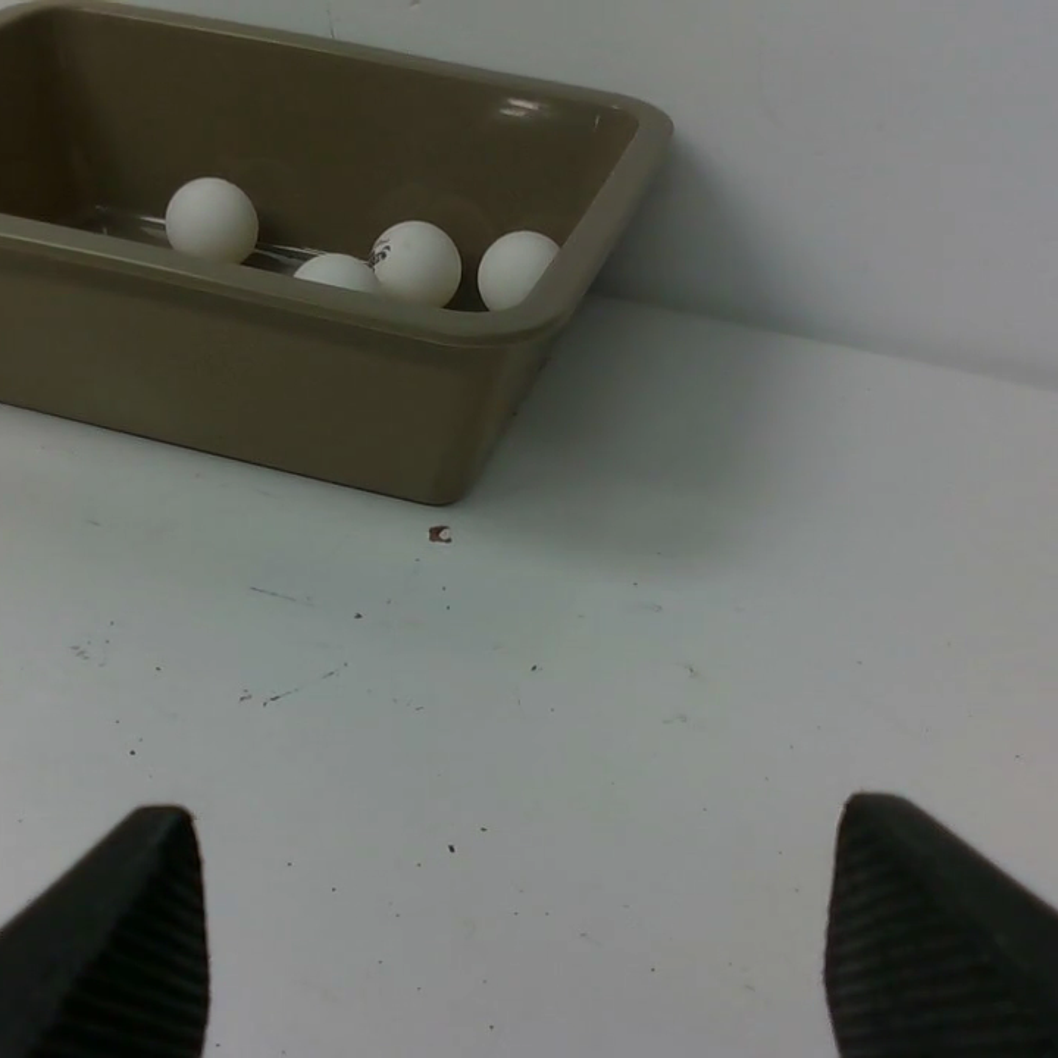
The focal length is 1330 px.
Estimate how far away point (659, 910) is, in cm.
34.9
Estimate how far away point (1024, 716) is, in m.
0.42
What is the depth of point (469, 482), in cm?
47.7
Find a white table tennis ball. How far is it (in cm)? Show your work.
Position in the image: (210, 222)
Edges: (168, 208), (258, 230)
Size in pixels = √((258 − 168)² + (230 − 208)²) = 93 px
Actual size ≈ 3.9 cm
Distance = focal length × actual size / size in pixels = 1330 × 3.9 / 93 = 55.8 cm
